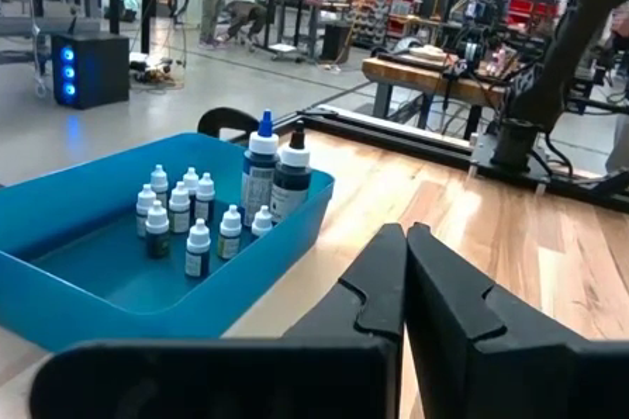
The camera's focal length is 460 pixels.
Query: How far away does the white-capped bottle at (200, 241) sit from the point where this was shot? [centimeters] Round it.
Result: Approximately 38 cm
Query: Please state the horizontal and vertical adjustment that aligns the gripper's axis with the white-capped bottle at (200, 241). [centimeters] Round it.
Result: 15 cm to the left and 13 cm down
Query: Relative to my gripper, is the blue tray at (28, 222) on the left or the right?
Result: Left
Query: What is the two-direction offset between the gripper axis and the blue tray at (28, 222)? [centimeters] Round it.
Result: 28 cm to the left and 11 cm down
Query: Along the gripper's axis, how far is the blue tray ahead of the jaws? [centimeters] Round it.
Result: Approximately 22 cm
